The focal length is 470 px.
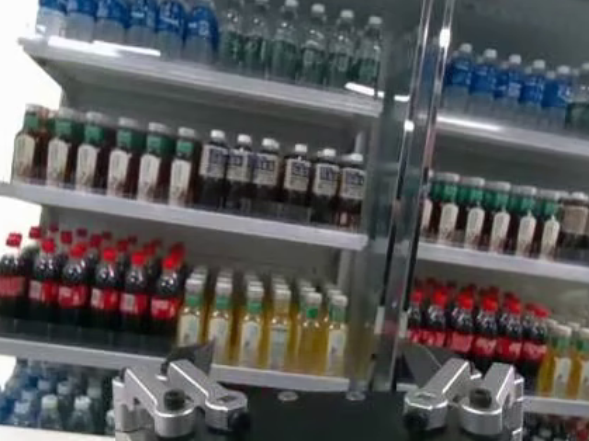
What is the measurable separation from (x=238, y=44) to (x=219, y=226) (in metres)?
0.47

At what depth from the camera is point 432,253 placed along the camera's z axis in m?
1.18

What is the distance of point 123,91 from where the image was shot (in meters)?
1.33

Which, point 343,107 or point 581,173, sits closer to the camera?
point 343,107

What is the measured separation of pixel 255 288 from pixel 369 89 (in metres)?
0.59

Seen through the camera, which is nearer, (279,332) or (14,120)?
(279,332)

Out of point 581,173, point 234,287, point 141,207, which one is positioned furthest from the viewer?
point 581,173

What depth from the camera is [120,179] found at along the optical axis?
110.3 cm

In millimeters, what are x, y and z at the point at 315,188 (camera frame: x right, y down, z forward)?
(53, -79, 1180)

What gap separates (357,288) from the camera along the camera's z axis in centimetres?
117.3

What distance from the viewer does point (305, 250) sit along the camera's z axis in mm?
1378

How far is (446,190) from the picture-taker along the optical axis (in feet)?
4.03

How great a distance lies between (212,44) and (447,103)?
0.64 metres

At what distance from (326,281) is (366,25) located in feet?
2.37

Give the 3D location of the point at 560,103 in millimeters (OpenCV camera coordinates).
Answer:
(732, -322, 1299)

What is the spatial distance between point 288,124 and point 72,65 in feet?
1.91

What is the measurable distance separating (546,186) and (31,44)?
154.8cm

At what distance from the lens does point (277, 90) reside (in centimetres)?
114.2

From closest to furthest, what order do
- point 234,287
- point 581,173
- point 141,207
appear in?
point 141,207
point 234,287
point 581,173

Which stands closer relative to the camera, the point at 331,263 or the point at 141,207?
the point at 141,207

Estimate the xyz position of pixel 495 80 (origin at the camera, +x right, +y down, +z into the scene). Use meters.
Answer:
(0.544, -0.377, 1.277)

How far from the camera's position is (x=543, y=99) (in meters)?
1.30

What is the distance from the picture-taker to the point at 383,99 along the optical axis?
1.18m
